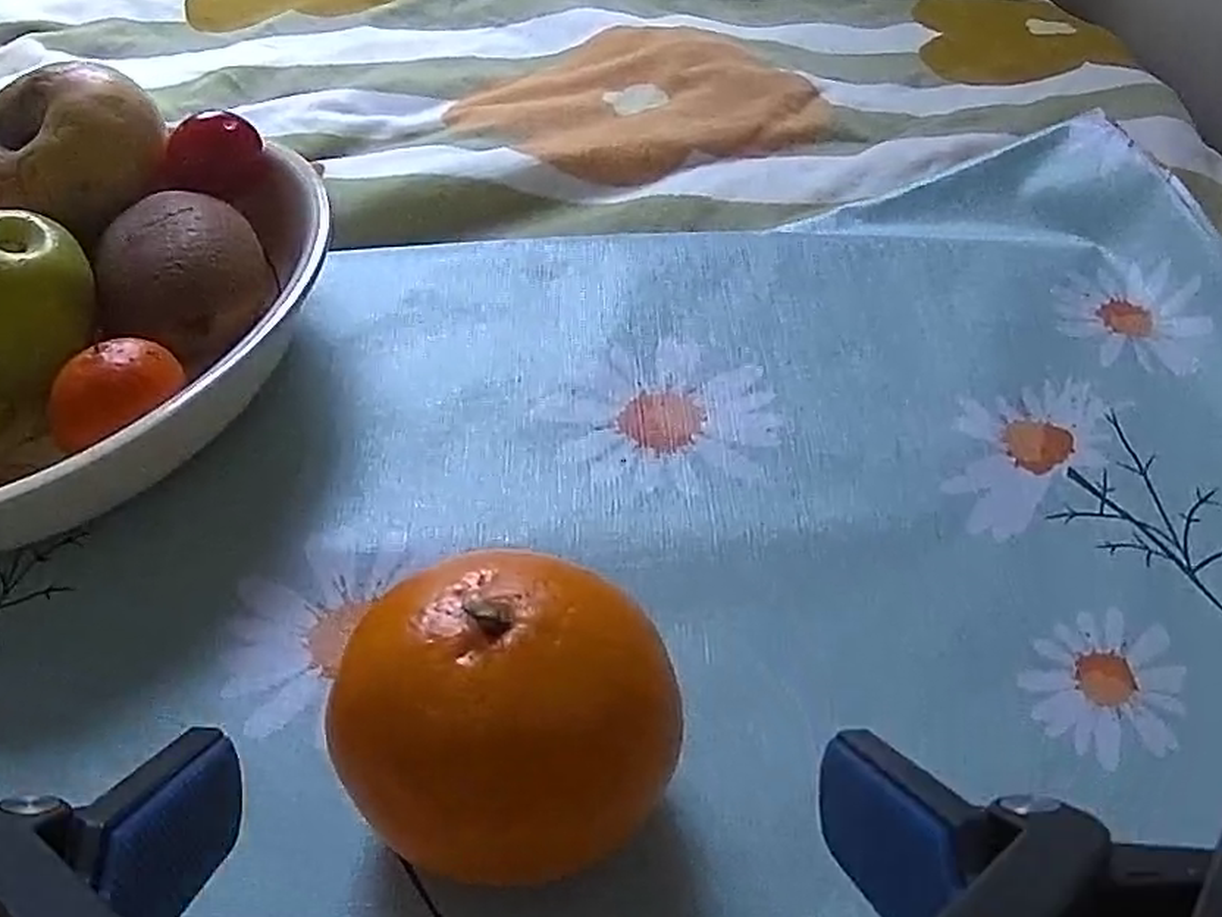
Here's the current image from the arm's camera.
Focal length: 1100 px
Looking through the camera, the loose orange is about 16.3 centimeters away.
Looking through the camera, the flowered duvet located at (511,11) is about 94.0 centimeters away.
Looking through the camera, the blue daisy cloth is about 27.2 centimeters away.
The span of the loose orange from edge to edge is 5.7 centimeters.
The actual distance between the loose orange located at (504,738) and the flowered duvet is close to 90.9 centimeters.
